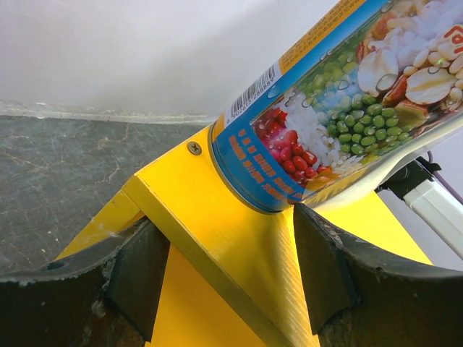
Query: Fingertips: closer than 1 in to the tall can @ <318, 116>? Write 1 for yes and 0 for no.
Result: 0
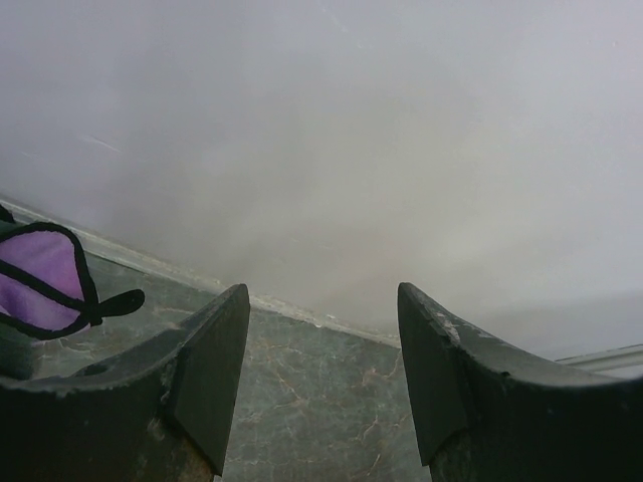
Query: Fingertips: closer than 5 in to the purple cloth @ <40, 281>? Write 1 for yes and 0 for no.
Result: 0
